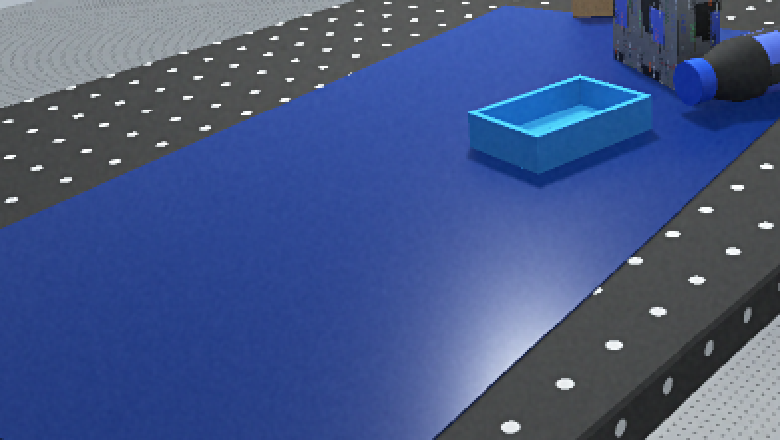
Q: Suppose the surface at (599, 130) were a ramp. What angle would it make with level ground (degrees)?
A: 90
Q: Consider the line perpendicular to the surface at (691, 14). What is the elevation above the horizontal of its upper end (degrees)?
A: 0
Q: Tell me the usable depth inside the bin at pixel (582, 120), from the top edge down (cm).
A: 1.9
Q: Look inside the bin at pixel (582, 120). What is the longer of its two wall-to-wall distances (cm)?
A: 9.2
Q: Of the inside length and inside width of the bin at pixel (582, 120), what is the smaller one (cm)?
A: 5.7
